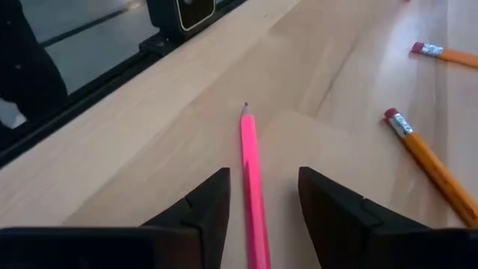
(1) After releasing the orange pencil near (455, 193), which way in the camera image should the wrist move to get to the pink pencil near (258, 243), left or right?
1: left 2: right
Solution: 1
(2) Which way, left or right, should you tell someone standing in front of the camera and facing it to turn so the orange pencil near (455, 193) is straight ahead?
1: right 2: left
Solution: 2
